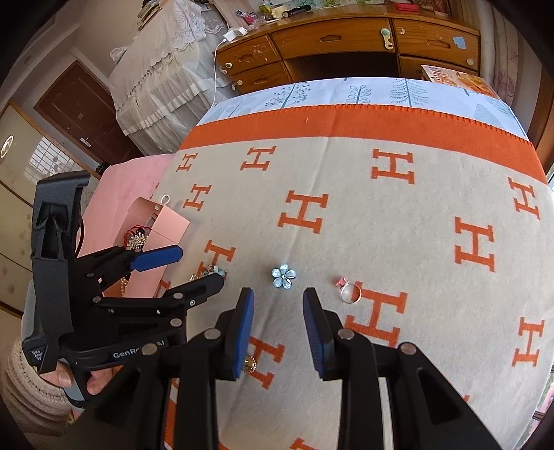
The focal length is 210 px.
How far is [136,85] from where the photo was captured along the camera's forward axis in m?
1.022

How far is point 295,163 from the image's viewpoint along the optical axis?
0.241 metres

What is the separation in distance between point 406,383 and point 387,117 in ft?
0.923

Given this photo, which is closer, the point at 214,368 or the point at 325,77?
the point at 214,368

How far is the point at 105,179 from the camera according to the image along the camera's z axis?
1191mm

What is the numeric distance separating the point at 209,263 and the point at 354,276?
157mm

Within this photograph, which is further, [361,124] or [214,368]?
[361,124]

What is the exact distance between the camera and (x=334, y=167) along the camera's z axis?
21.5 cm

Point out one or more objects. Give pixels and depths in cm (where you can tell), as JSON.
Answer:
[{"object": "pink-stone ring", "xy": [350, 293]}, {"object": "blue flower", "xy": [283, 276], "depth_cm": 18.5}]

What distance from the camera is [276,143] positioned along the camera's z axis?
0.271m

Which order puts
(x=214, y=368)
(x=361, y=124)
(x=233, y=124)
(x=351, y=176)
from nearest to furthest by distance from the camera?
(x=214, y=368)
(x=351, y=176)
(x=361, y=124)
(x=233, y=124)

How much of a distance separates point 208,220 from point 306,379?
214 millimetres

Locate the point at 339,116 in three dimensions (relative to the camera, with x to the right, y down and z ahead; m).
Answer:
(0.084, -0.167, 0.246)

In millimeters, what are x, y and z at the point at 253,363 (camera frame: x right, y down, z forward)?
(-21, 111, 165)

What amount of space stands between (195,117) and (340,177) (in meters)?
1.344

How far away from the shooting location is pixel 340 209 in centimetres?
19.3

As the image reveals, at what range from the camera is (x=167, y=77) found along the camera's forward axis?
843mm

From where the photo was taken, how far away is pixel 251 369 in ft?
0.535
